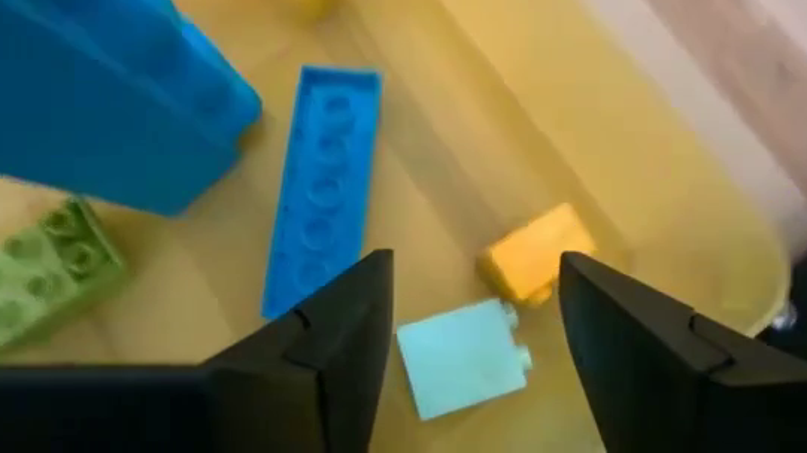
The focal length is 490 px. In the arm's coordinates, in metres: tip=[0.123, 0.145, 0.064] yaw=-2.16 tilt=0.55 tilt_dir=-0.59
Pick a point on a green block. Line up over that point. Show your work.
Green block: pixel (52, 271)
Where the gripper would land: (459, 273)
Error right in the image ≈ -0.143 m
Error up in the image ≈ 0.000 m
Image right, in the arm's axes = (cos(yaw), sin(yaw)) = (cos(-2.16), sin(-2.16)) = (-0.556, -0.831)
Image up, in the arm's axes = (-sin(yaw), cos(yaw)) = (0.831, -0.556)
Move = error right × image right + error up × image up = -0.143 × (-0.556, -0.831) + 0.000 × (0.831, -0.556) = (0.080, 0.119) m
Goal = tip + move = (0.123, 0.145) + (0.080, 0.119) = (0.203, 0.264) m
Length of the move = √(0.080² + 0.119²) = 0.143 m
Already lined up (within 0.02 m)? 0.143 ≥ 0.02, so no
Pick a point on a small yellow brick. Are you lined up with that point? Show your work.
Small yellow brick: pixel (519, 260)
Where the gripper would land: (459, 273)
Error right in the image ≈ 0.018 m
Error up in the image ≈ 0.004 m
Image right, in the arm's axes = (cos(yaw), sin(yaw)) = (cos(-2.16), sin(-2.16)) = (-0.556, -0.831)
Image up, in the arm's axes = (-sin(yaw), cos(yaw)) = (0.831, -0.556)
Move = error right × image right + error up × image up = 0.018 × (-0.556, -0.831) + 0.004 × (0.831, -0.556) = (-0.007, -0.017) m
Goal = tip + move = (0.123, 0.145) + (-0.007, -0.017) = (0.116, 0.128) m
Length of the move = √((-0.007)² + (-0.017)²) = 0.018 m
Lined up (within 0.02 m)? 0.018 < 0.02, so yes
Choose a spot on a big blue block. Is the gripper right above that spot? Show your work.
Big blue block: pixel (106, 105)
Where the gripper would land: (459, 273)
Error right in the image ≈ -0.093 m
Error up in the image ≈ 0.040 m
Image right, in the arm's axes = (cos(yaw), sin(yaw)) = (cos(-2.16), sin(-2.16)) = (-0.556, -0.831)
Image up, in the arm's axes = (-sin(yaw), cos(yaw)) = (0.831, -0.556)
Move = error right × image right + error up × image up = -0.093 × (-0.556, -0.831) + 0.040 × (0.831, -0.556) = (0.085, 0.055) m
Goal = tip + move = (0.123, 0.145) + (0.085, 0.055) = (0.208, 0.200) m
Length of the move = √(0.085² + 0.055²) = 0.101 m
Lined up (within 0.02 m)? 0.101 ≥ 0.02, so no
